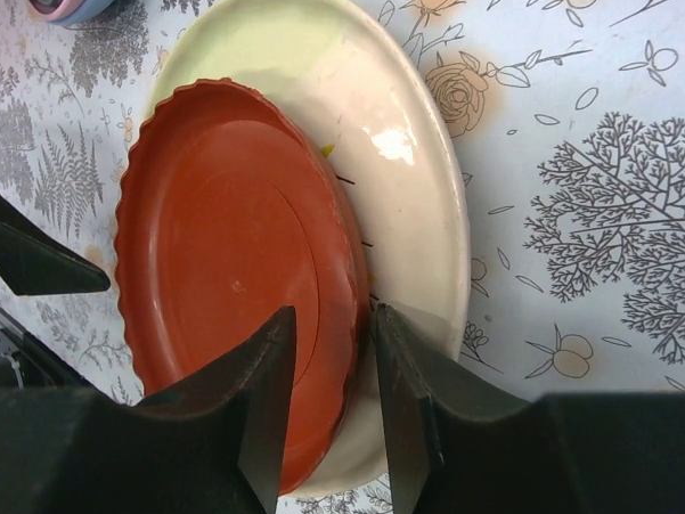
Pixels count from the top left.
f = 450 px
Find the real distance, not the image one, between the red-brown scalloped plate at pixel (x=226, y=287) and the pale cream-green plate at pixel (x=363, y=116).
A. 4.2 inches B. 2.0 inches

A

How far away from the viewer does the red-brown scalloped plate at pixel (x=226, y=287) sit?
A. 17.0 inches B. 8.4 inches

B

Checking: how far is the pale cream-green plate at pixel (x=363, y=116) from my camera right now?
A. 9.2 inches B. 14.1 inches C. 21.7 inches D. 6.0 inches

D

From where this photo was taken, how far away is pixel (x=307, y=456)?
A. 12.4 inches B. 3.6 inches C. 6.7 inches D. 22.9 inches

C

